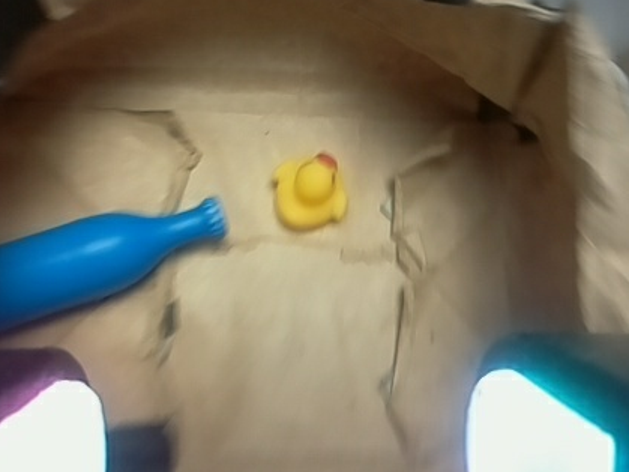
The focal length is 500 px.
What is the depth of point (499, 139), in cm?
23.7
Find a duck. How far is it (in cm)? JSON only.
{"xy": [311, 193], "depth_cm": 21.6}
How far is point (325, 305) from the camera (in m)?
0.223
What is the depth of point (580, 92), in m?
0.131
